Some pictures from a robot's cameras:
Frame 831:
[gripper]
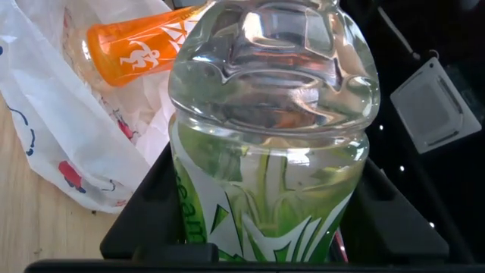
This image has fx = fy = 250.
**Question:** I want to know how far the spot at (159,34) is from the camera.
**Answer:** 26.9 cm, roughly.

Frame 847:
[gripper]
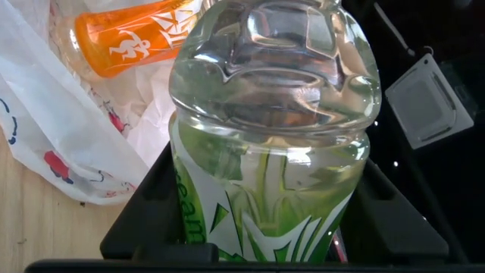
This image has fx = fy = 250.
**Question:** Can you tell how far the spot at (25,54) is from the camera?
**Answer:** The spot at (25,54) sits about 14.3 cm away.

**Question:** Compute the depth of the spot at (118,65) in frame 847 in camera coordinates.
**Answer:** The camera is 28.0 cm from the spot at (118,65) in frame 847.

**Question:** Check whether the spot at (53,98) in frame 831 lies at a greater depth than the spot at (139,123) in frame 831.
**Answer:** Nope.

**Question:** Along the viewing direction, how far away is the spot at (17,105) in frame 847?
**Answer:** Depth: 14.6 cm.

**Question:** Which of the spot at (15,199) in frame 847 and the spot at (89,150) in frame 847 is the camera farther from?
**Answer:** It would be the spot at (89,150) in frame 847.

